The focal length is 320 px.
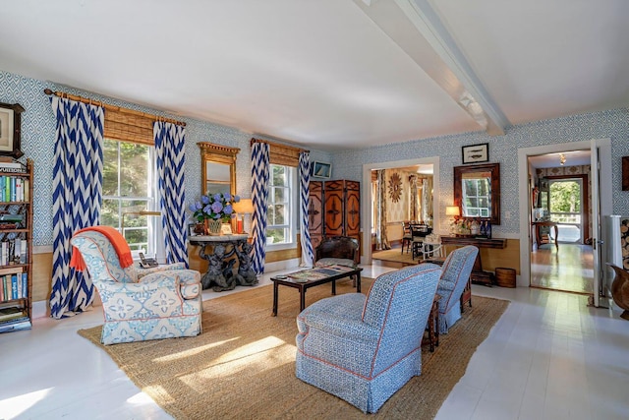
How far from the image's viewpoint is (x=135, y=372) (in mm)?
2473

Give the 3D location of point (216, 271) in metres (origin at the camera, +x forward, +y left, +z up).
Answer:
(5.05, 1.53, -0.97)

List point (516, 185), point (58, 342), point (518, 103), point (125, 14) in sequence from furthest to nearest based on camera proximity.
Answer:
point (516, 185) → point (518, 103) → point (58, 342) → point (125, 14)

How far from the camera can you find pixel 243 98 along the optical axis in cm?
421

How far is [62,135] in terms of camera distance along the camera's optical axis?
12.5ft

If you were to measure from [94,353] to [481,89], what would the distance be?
15.8ft

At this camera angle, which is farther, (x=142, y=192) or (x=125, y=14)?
(x=142, y=192)

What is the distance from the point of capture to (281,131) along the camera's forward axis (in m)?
5.92

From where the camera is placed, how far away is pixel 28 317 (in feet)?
11.2

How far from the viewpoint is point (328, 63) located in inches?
125

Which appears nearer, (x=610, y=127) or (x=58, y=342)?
(x=58, y=342)

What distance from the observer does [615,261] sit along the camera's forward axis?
429cm

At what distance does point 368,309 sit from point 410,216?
9721mm

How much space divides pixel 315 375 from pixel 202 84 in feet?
10.7

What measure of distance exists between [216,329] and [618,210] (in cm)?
566

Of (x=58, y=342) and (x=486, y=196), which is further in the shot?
(x=486, y=196)

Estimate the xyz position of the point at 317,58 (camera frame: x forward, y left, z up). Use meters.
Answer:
(3.08, -0.03, 1.44)

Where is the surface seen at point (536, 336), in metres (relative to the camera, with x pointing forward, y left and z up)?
(3.19, -2.19, -1.25)

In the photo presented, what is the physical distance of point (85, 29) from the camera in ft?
8.59

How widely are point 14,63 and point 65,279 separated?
7.76ft

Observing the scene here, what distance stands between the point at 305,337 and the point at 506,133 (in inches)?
205

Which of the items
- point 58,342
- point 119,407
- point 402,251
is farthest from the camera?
point 402,251

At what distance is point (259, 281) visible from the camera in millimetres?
5605
